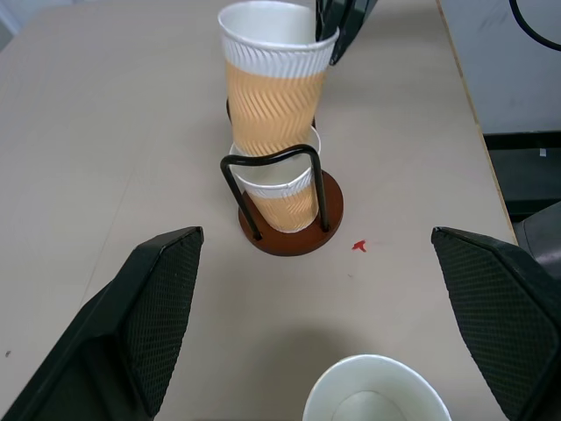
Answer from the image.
Q: Which has the larger distance to the camera, the point at (469, 321) or the point at (319, 257)?
A: the point at (319, 257)
Q: I'm trying to tell which is farther from the camera, the point at (167, 357) or the point at (320, 296).
A: the point at (320, 296)
Q: For this image, determine the depth of the point at (309, 266). [centimetres]
A: 31 centimeters
Q: Quick one: depth of the point at (249, 331)? [centimetres]
A: 29 centimeters
